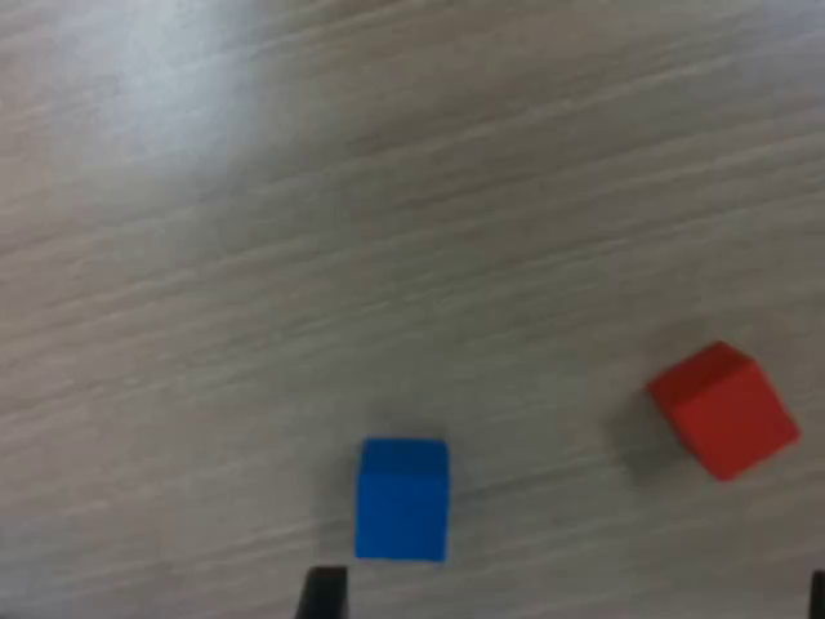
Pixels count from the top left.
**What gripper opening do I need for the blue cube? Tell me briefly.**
roughly 1.0 inches

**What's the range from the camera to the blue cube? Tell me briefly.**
Roughly 8.6 inches from the viewpoint.

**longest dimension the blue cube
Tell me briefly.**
Approximately 1.4 inches.

